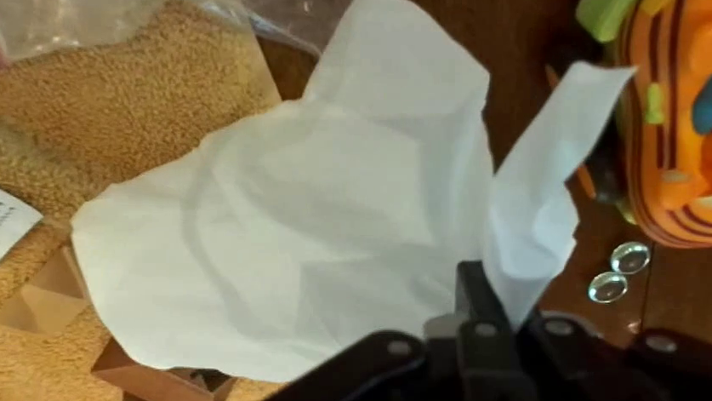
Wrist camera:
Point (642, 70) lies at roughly 20 cm from the camera.
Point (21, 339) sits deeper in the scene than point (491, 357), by 16 cm.
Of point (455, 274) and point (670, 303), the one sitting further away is point (670, 303).
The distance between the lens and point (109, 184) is 23 cm.
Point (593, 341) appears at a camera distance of 12 cm.
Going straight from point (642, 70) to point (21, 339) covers 27 cm.
